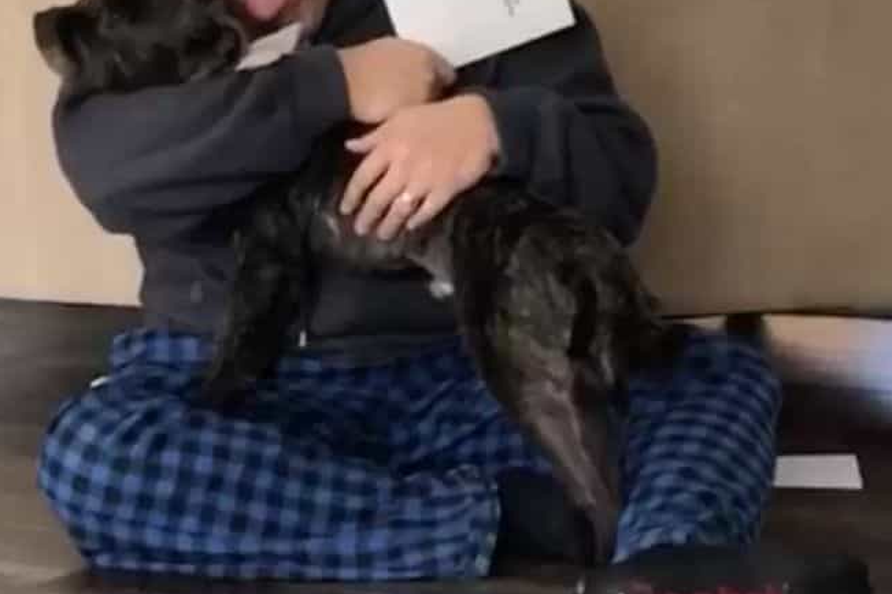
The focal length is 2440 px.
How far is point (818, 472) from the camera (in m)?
2.36
